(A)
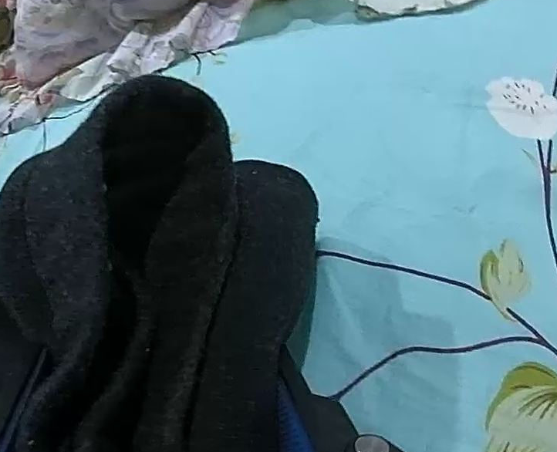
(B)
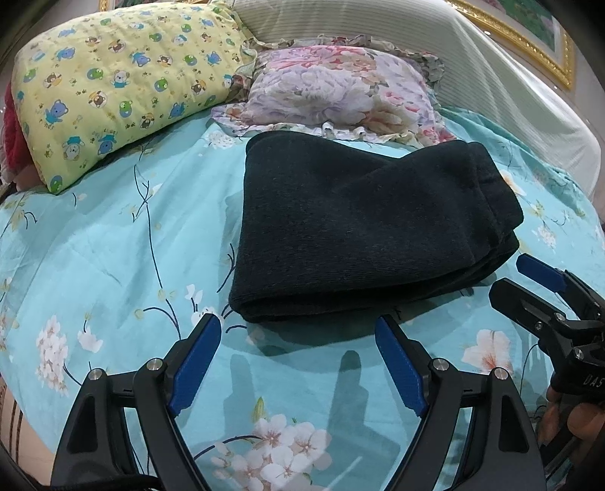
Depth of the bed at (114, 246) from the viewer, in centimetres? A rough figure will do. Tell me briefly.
Estimated at 18 centimeters.

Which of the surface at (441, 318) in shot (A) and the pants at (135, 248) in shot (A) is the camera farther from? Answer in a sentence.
My answer is the surface at (441, 318) in shot (A).

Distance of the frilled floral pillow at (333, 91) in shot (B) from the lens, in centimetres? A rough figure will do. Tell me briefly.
Maybe 33 centimeters.

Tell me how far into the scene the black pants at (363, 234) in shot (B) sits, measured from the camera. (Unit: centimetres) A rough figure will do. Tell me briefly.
12 centimeters or so.

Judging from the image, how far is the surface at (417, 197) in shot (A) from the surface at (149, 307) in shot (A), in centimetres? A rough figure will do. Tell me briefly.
Close to 11 centimeters.

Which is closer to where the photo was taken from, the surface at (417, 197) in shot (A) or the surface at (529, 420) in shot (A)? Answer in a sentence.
The surface at (529, 420) in shot (A) is in front.

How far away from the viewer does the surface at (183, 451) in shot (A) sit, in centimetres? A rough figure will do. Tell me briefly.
Close to 9 centimeters.

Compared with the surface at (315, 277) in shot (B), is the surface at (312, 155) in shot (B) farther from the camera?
Yep

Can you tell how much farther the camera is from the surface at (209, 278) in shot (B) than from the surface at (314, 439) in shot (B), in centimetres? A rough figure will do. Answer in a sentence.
It's 7 centimeters deeper.

